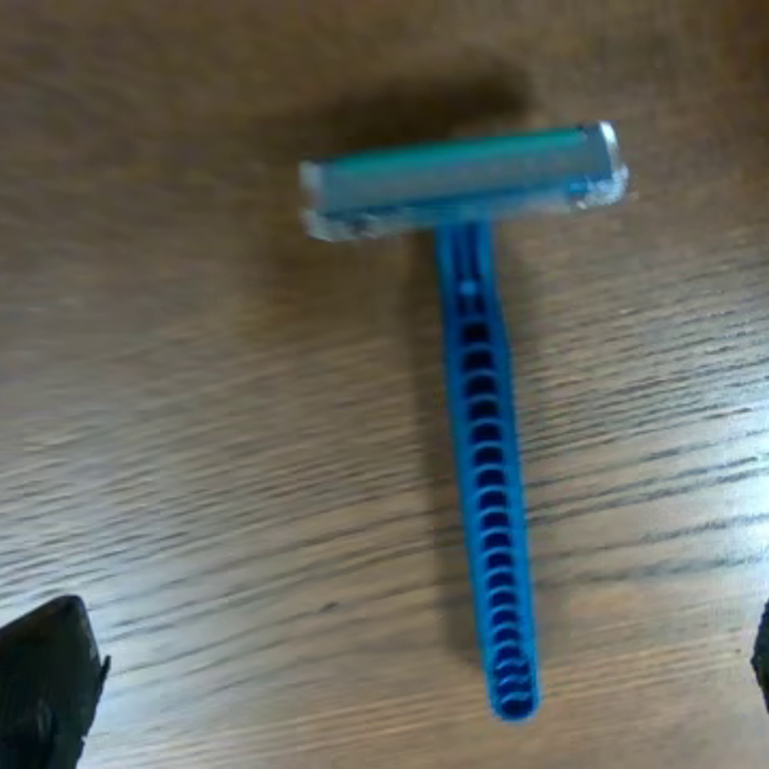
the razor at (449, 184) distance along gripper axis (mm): 26
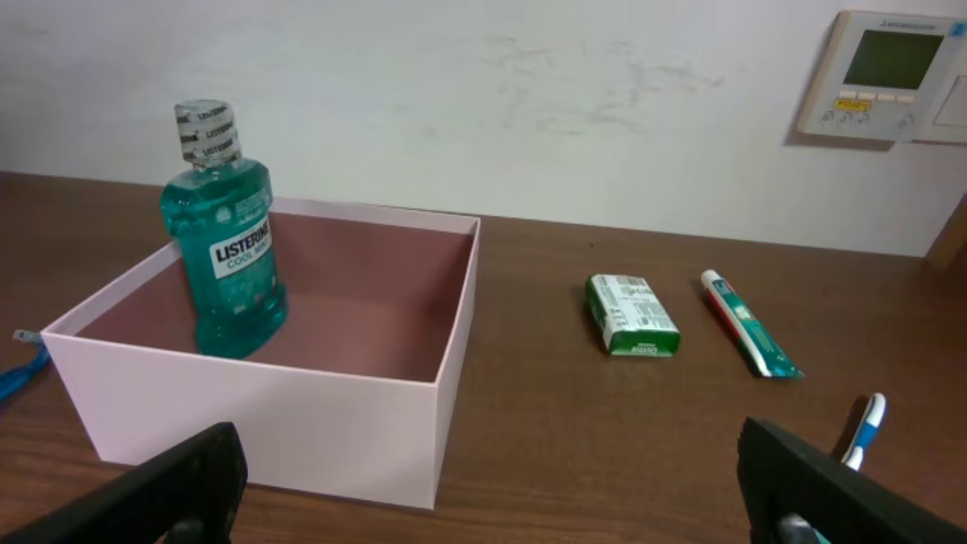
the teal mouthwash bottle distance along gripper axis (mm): 213
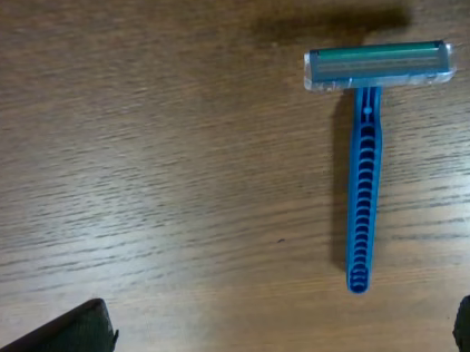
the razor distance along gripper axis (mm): 39
